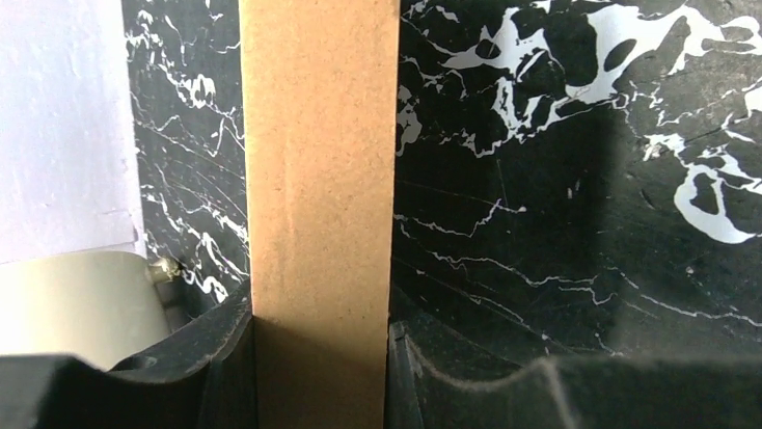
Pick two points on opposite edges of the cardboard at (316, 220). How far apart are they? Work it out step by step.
Actual span ≈ 2.9 cm
Opposite edges: (249, 220), (391, 220)
Span in the image = 391 - 249 = 142 px
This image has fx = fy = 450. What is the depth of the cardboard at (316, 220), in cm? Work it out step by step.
Depth = focal length · actual span / span in the image = 450 · 2.9 / 142 = 9.2 cm
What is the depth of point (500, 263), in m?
0.17
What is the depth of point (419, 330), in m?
0.09
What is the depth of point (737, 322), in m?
0.12
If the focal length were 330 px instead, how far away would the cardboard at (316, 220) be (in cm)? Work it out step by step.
Depth = focal length · actual span / span in the image = 330 · 2.9 / 142 = 6.7 cm
